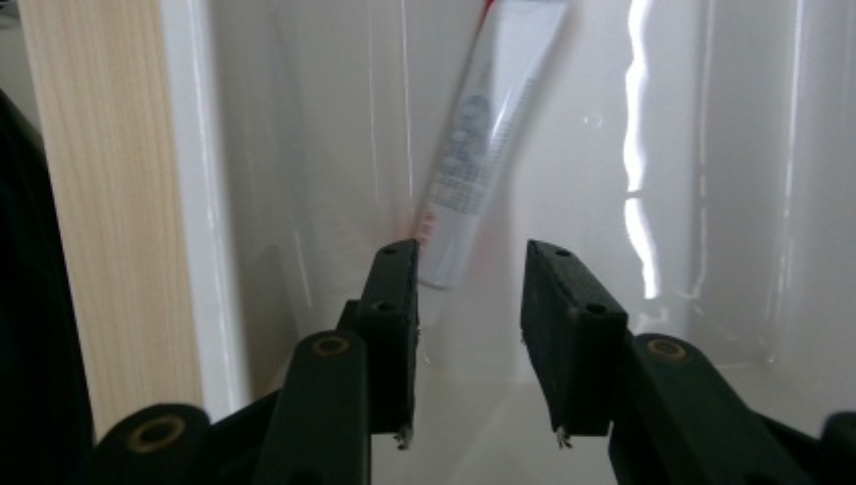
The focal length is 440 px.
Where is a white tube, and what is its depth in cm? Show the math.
Location: (521, 25)
Endpoints: (453, 126), (506, 147)
Apparent size = √((506 − 453)² + (147 − 126)²) = 57 px
Physical size ≈ 2.3 cm
Depth = focal length × physical size ÷ apparent size = 440 × 2.3 ÷ 57 = 17.8 cm
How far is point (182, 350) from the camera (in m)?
0.21
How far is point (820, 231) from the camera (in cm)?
17.7
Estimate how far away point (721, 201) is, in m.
0.18
